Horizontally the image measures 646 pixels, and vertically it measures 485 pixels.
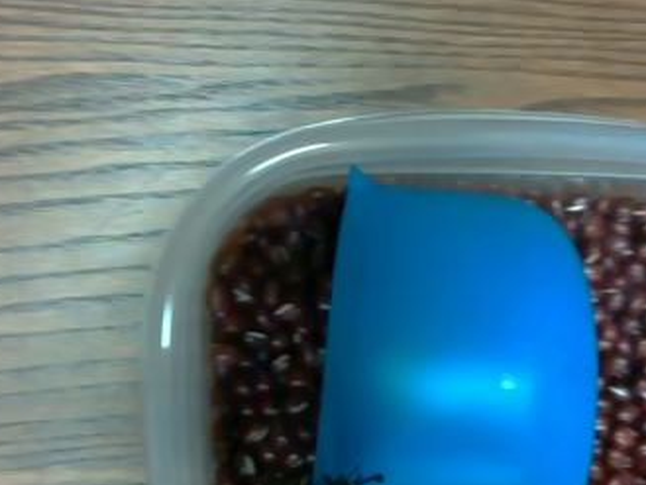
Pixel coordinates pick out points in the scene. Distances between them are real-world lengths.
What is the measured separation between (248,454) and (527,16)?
0.164 metres

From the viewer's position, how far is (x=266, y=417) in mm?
169

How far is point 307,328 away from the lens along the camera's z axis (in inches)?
6.67

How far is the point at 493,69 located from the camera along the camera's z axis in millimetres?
212

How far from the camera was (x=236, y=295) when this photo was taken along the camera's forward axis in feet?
0.563

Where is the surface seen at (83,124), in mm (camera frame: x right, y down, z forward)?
(-71, -35, 192)

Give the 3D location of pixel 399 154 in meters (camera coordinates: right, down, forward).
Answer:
(0.023, -0.027, 0.196)

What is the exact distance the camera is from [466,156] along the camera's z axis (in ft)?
0.653

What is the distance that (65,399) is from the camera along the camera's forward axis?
7.60 inches

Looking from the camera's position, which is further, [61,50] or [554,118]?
[554,118]

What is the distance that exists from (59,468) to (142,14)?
0.141 metres

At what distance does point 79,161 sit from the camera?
19.2 centimetres

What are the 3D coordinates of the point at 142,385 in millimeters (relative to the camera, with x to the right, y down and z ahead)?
(-56, 45, 196)

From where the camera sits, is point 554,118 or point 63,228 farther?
point 554,118

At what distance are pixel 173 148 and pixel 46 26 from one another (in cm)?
5.0

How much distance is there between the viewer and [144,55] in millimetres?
195

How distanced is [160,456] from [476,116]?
148 mm

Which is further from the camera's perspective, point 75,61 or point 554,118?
point 554,118

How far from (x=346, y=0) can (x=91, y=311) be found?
0.124 m

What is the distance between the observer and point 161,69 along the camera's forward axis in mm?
196

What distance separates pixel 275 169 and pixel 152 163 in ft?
0.124
